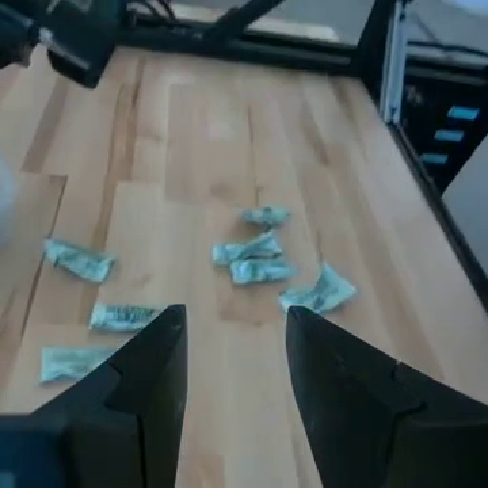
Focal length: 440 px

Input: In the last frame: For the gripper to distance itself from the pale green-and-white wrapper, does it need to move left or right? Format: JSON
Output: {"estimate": "right"}
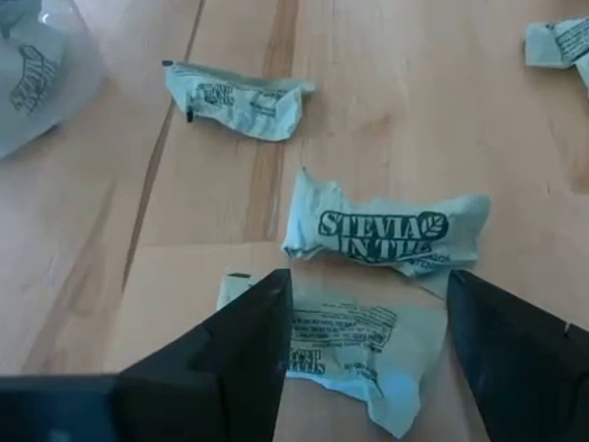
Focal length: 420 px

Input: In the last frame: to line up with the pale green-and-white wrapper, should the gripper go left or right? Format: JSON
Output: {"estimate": "right"}
